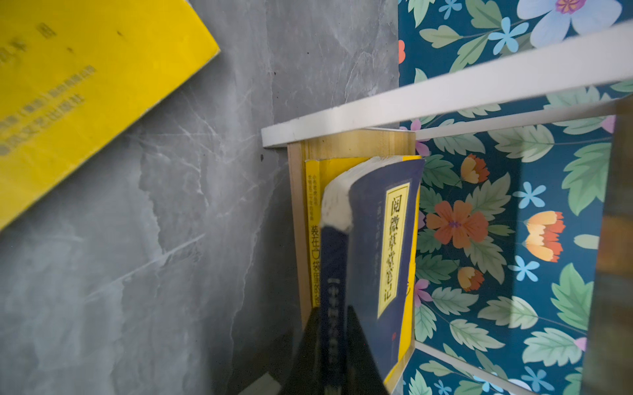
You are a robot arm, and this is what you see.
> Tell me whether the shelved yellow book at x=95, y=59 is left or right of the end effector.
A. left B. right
A. left
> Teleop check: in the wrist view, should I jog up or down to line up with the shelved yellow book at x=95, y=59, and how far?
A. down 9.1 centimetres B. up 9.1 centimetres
B. up 9.1 centimetres
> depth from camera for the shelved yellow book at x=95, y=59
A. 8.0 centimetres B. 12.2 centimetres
A. 8.0 centimetres
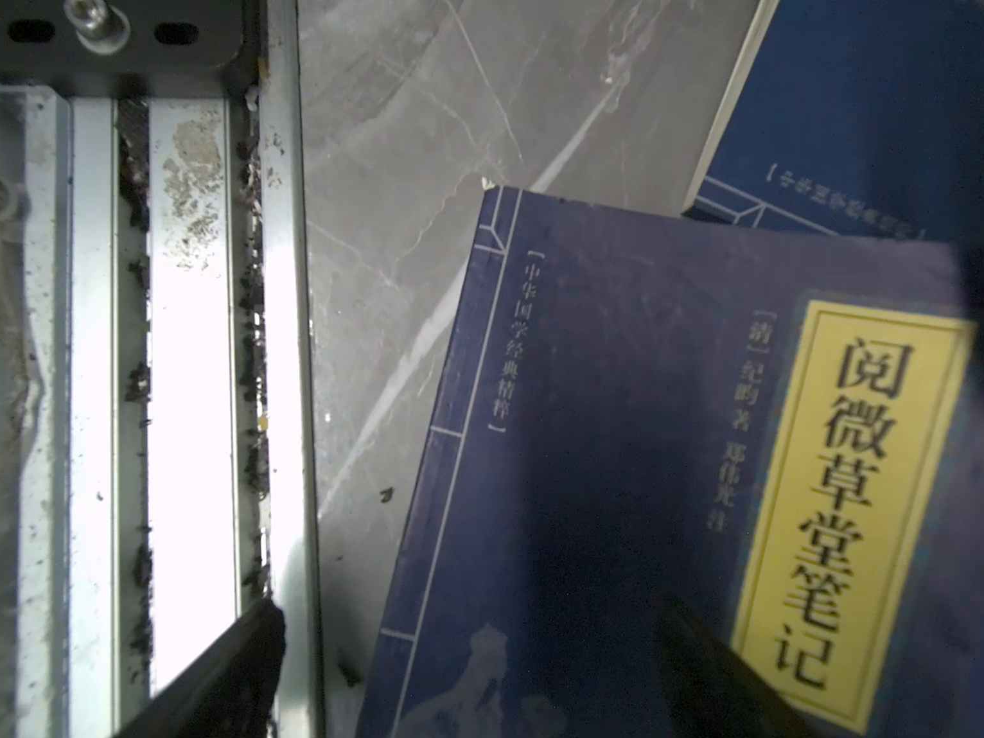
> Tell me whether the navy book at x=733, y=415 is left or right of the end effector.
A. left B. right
B. right
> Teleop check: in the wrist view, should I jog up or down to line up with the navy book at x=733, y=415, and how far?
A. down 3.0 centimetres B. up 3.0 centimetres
B. up 3.0 centimetres
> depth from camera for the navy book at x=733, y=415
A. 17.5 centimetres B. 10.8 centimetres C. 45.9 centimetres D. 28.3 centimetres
B. 10.8 centimetres
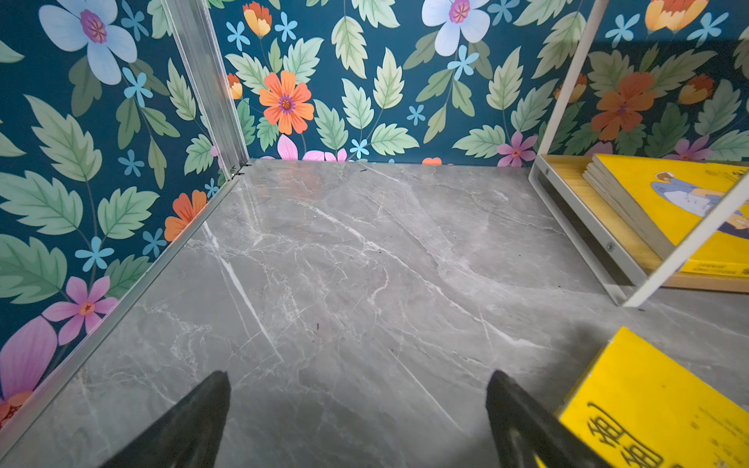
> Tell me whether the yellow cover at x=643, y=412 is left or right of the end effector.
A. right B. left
A. right
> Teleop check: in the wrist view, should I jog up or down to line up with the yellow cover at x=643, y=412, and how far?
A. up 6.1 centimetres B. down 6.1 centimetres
B. down 6.1 centimetres
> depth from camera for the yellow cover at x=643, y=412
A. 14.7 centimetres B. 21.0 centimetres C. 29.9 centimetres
A. 14.7 centimetres
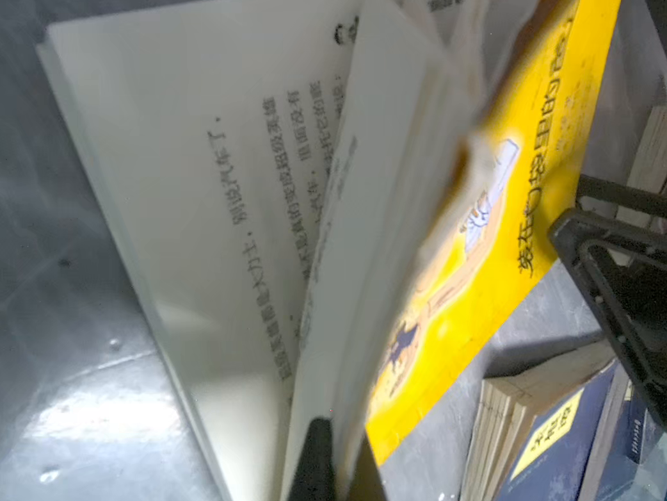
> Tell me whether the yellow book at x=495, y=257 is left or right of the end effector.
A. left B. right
B. right
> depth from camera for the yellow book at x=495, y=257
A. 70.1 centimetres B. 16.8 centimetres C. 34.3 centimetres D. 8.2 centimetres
B. 16.8 centimetres
